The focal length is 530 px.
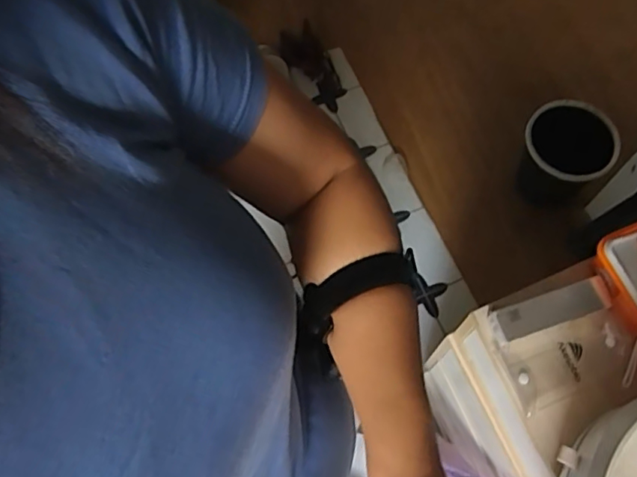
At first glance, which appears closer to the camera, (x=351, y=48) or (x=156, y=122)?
(x=156, y=122)

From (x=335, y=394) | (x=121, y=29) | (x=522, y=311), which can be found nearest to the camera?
(x=121, y=29)

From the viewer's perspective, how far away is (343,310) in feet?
1.138

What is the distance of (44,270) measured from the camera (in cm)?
18.5

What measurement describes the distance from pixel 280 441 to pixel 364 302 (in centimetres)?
9.6

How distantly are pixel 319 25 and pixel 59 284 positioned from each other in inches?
73.37

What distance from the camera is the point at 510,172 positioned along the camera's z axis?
1.605m

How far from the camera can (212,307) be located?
23.1 cm

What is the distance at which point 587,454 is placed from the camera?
525 millimetres

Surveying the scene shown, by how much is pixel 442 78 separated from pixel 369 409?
5.249 ft

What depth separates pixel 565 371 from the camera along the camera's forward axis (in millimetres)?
642

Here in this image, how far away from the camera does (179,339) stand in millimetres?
220

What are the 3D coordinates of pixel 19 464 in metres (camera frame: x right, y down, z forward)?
(-0.089, 0.067, 0.179)

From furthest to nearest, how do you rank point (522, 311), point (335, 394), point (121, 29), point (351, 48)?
point (351, 48) → point (522, 311) → point (335, 394) → point (121, 29)

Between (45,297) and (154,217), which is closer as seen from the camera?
(45,297)

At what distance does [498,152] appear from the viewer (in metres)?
1.638

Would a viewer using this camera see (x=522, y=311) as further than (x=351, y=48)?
No

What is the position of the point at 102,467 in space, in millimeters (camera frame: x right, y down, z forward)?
(-72, 77, 200)

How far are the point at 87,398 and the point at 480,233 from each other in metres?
1.411

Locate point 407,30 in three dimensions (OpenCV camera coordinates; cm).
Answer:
(31.5, -73.7, 180.4)

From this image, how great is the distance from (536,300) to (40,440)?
569 millimetres

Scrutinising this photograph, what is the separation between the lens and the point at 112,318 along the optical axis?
20.0 centimetres

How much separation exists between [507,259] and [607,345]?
31.94 inches
